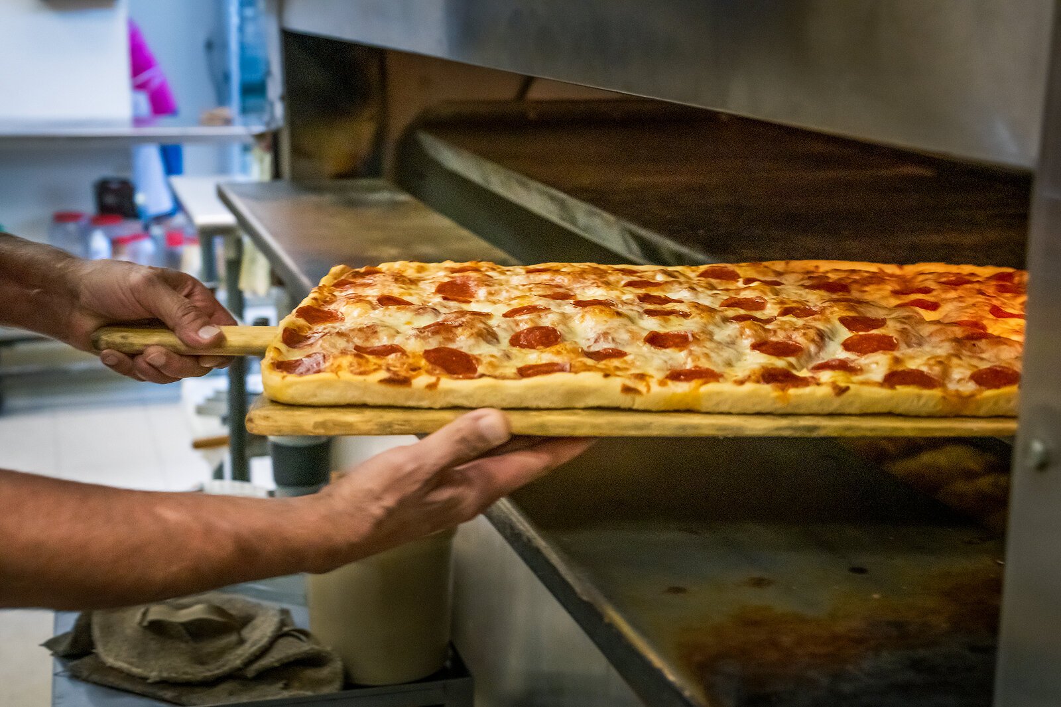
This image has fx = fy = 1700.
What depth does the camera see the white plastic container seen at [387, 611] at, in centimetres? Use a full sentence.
From the lens, the white plastic container seen at [387, 611] is about 175.5 cm away.

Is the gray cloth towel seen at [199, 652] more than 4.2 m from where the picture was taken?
no

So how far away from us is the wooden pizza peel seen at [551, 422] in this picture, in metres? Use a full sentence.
Looking through the camera, the wooden pizza peel seen at [551, 422] is about 1.266 m away.

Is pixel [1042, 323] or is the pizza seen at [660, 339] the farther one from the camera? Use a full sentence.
Seen from the camera, of pixel [1042, 323] and the pizza seen at [660, 339] the further one is the pizza seen at [660, 339].

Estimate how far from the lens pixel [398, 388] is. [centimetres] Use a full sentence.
Pixel [398, 388] appears at a camera distance of 129.5 cm.

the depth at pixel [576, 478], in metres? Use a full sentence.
In camera coordinates, pixel [576, 478] has a depth of 1.420 m.

